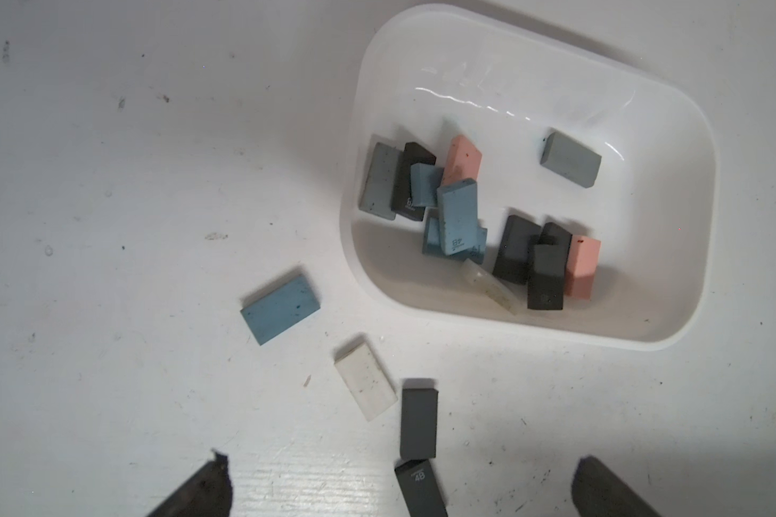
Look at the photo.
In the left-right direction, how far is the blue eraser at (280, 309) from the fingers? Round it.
7cm to the left.
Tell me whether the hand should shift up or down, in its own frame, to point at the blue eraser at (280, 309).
Down.
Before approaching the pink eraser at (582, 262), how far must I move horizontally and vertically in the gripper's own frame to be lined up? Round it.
14cm to the right, then 3cm down.
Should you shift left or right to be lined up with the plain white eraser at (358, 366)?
Left.
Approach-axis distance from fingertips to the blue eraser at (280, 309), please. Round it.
13cm.
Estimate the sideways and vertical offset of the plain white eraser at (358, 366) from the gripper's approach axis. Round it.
3cm to the left, then 7cm down.
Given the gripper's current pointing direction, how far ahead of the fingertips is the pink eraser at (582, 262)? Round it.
18cm.
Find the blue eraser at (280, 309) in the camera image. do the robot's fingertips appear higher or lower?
Lower.
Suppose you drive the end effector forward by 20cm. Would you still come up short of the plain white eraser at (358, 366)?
No.
